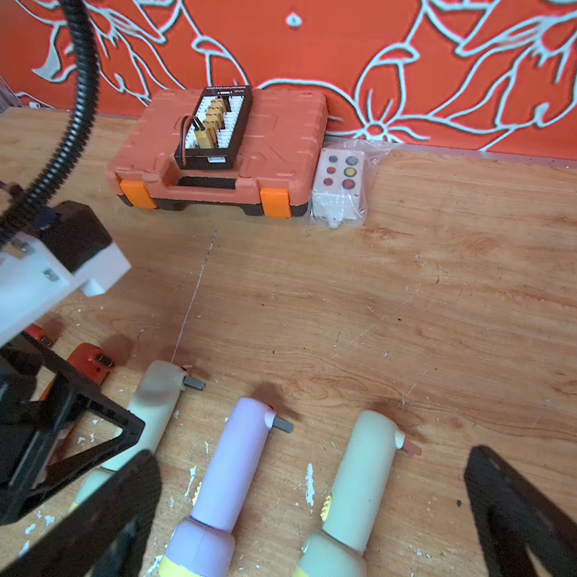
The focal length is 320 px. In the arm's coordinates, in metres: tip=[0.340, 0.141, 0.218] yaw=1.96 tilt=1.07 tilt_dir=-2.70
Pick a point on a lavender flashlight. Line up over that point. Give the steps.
Lavender flashlight: at (199, 551)
Where the gripper would land: (334, 498)
Offset right in the image ≈ -0.092 m
Offset up in the image ≈ -0.029 m
Image right, in the arm's axes = (cos(yaw), sin(yaw)) = (cos(1.96), sin(1.96)) = (-0.379, 0.925)
Image up, in the arm's axes = (-sin(yaw), cos(yaw)) = (-0.925, -0.379)
Move = offset right × image right + offset up × image up = -0.092 × (-0.379, 0.925) + (-0.029) × (-0.925, -0.379) = (0.062, -0.074) m
Goal = tip + move = (0.340, 0.141) + (0.062, -0.074) = (0.402, 0.067) m
Distance to move = √(0.062² + (-0.074)²) = 0.097 m
Lined up to begin with (within 0.02 m)? 0.097 ≥ 0.02, so no
